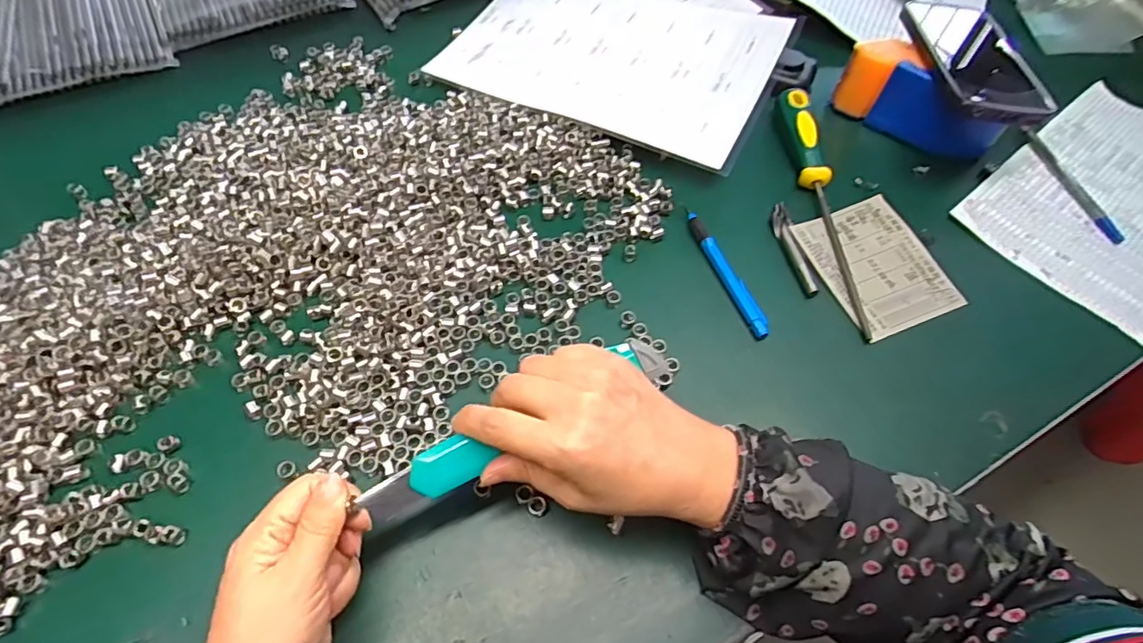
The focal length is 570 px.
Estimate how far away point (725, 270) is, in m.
0.420
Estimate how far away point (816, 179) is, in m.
0.443
